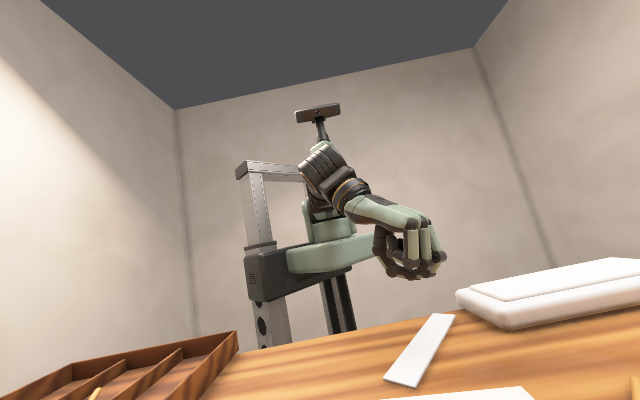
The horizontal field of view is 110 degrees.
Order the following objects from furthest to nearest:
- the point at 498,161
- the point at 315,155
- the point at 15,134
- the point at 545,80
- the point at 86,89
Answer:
the point at 498,161
the point at 545,80
the point at 86,89
the point at 15,134
the point at 315,155

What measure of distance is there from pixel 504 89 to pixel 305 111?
89.99 inches

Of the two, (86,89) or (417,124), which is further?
(417,124)

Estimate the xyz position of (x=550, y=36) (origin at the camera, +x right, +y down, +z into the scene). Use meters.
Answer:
(1.757, -1.246, 1.714)

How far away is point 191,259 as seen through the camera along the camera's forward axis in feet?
7.259

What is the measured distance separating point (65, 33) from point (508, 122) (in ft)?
11.806

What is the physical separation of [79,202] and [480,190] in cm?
311.7

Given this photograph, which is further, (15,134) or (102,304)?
(102,304)

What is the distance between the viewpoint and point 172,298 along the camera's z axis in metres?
1.897

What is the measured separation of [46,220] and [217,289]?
4.335 feet

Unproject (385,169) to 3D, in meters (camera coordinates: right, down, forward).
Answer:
(0.663, -0.309, 2.278)

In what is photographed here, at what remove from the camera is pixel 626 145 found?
4.671 ft

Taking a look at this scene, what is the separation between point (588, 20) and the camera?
1.481 m

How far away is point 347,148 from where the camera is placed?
91.84 inches

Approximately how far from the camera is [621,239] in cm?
154.3

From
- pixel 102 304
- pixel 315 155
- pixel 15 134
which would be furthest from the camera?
pixel 102 304

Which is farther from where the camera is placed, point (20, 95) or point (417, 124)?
point (417, 124)

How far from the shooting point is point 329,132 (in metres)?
2.371

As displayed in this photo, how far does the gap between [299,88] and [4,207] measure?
7.437 ft

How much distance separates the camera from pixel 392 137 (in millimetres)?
2332

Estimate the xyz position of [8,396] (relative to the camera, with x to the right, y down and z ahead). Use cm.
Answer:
(-43.9, 27.7, 31.7)

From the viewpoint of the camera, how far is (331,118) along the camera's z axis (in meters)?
2.396

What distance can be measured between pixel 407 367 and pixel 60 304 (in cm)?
170.4
